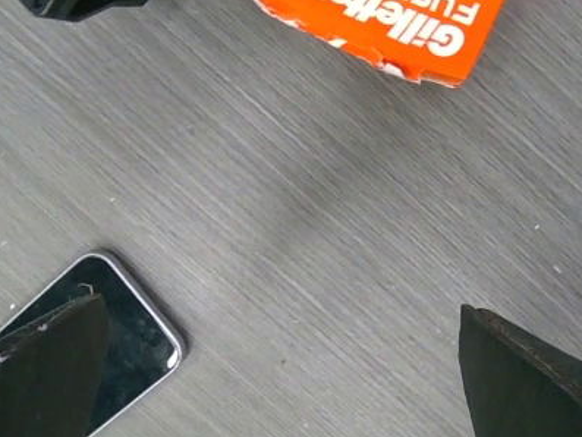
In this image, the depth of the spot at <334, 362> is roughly 306 mm.
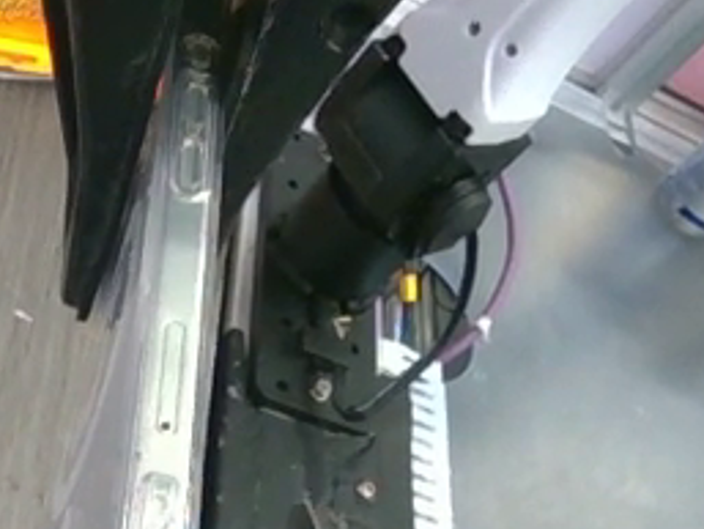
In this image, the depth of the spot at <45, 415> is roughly 505 mm.
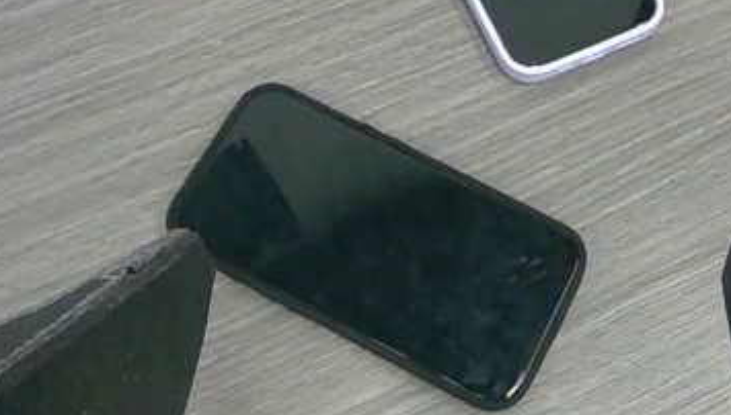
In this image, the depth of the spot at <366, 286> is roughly 337 mm.
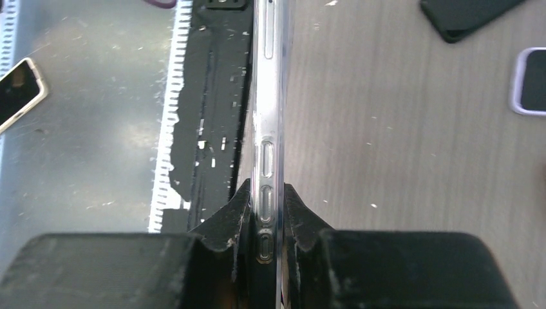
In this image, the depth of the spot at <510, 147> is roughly 325 mm.
